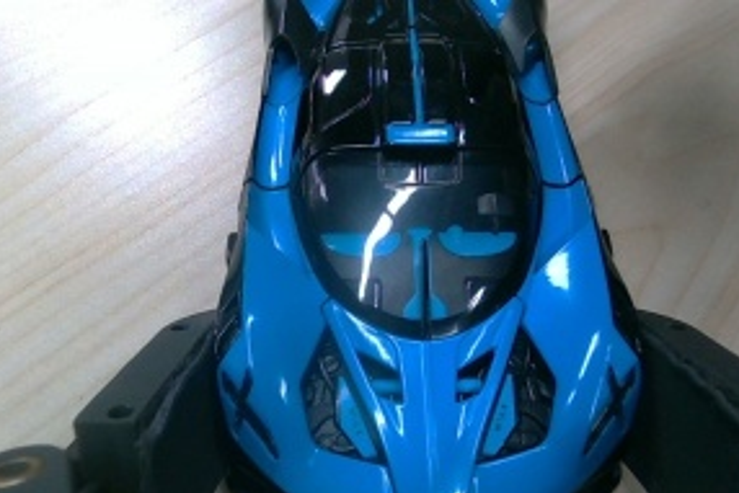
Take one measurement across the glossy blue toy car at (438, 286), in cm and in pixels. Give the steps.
Physical span ≈ 5.9 cm
Edges: (226, 286), (621, 286)
Span in the image = 621 − 226 = 395 px
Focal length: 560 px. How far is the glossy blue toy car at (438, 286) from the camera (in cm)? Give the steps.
Distance = focal length × physical span / span in the image = 560 × 5.9 / 395 = 8.4 cm
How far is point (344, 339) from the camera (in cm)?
7.7
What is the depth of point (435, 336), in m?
0.077
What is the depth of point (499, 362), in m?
0.076
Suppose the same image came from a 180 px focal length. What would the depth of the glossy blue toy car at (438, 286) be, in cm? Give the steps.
Distance = focal length × physical span / span in the image = 180 × 5.9 / 395 = 2.7 cm
